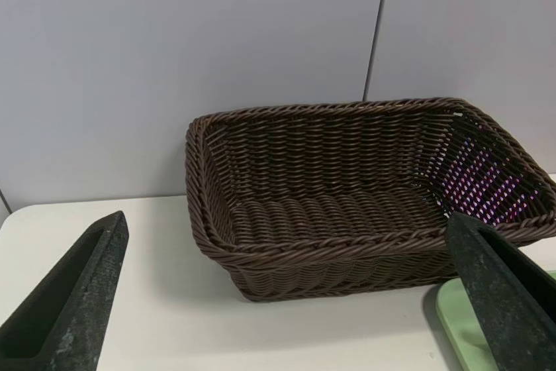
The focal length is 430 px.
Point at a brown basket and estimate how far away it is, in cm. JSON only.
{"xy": [359, 198], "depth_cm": 47.9}
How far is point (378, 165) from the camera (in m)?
0.473
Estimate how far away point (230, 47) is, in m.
0.392
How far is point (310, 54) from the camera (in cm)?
40.3
